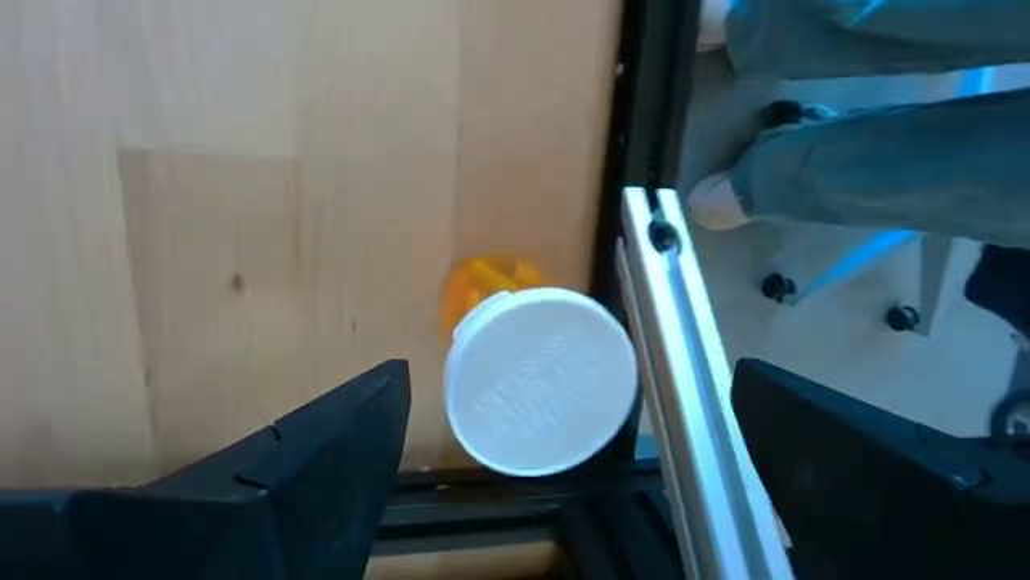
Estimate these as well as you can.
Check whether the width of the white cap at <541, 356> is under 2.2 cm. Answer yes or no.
no
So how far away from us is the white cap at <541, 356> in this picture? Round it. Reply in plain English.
I'd say 12 cm.
